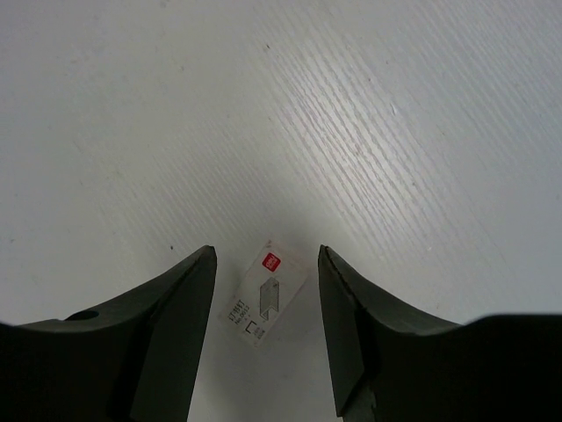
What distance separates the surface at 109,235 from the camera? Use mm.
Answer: 219 millimeters
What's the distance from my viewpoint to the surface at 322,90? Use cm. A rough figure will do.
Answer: 20 centimeters
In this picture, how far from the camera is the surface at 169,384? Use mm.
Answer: 91 millimeters
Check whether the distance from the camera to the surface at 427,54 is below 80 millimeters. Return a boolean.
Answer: False
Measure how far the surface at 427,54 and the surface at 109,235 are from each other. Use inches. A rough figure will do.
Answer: 9 inches
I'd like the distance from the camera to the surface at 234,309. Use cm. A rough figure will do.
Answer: 20 centimeters
